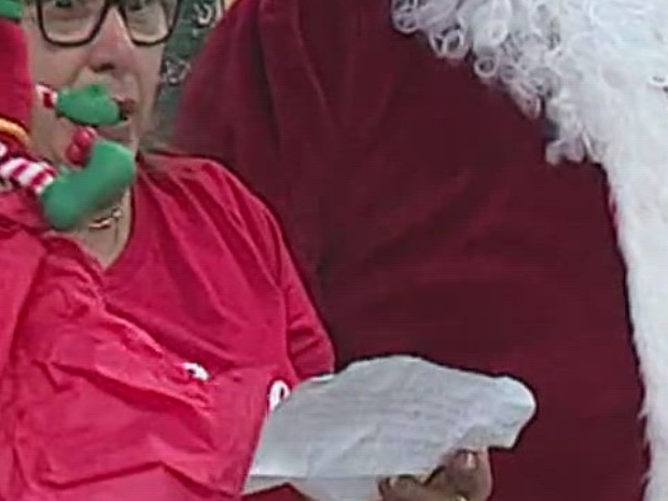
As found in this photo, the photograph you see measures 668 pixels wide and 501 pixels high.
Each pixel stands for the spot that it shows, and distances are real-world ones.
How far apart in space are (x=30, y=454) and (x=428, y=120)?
2.79ft

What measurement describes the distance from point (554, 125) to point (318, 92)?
0.73 ft

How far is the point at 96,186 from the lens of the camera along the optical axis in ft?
3.99

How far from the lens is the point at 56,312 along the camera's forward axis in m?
1.21

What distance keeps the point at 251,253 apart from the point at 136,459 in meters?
0.30

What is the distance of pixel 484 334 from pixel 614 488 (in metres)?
0.19

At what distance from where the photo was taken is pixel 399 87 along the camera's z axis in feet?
6.41

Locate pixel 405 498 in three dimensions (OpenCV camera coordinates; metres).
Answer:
(0.05, 0.17, 1.38)

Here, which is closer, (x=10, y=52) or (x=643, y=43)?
(x=10, y=52)

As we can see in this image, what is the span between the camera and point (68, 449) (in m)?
1.17

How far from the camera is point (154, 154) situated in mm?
1468

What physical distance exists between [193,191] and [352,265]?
1.71 feet

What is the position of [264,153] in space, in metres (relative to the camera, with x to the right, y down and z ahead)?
(-0.06, -0.09, 1.95)

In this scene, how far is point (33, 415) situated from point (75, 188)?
0.44ft

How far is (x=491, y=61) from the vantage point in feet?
6.38

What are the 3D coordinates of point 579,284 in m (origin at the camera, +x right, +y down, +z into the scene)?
(0.23, 0.03, 1.91)

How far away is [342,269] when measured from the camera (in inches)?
76.7

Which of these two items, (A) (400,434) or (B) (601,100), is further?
(B) (601,100)

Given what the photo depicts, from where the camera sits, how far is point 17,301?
119 cm

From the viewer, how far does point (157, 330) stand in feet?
4.39

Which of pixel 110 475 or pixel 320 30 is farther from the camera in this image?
pixel 320 30
